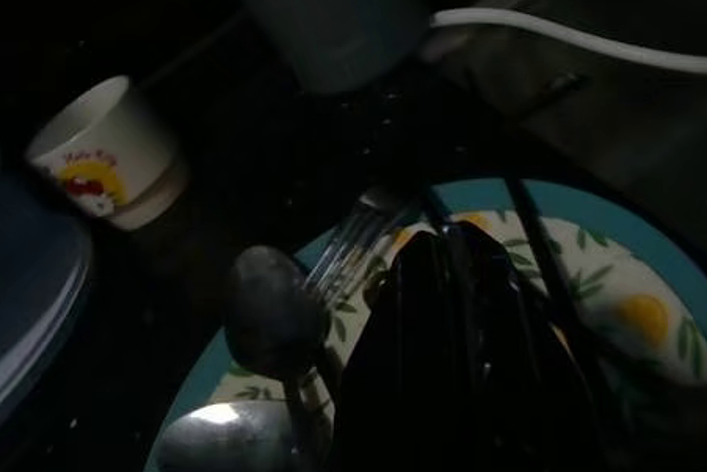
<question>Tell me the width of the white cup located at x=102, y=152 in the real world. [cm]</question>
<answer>7.4 cm</answer>
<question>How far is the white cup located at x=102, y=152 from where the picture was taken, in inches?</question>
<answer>15.8 in</answer>
